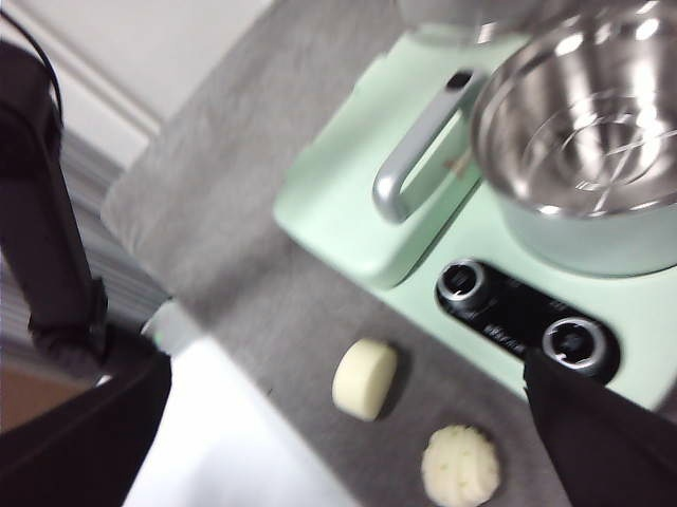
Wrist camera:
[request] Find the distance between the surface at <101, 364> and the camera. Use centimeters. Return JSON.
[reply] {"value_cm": 52.5}
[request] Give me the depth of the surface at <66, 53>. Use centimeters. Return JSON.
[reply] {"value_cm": 127.3}
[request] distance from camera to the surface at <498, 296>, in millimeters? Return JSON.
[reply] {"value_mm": 345}
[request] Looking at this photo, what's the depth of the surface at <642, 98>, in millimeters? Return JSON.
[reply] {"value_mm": 303}
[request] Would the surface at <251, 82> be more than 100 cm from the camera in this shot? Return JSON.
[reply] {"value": false}
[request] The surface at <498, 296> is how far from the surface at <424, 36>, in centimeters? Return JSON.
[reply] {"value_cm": 27.5}
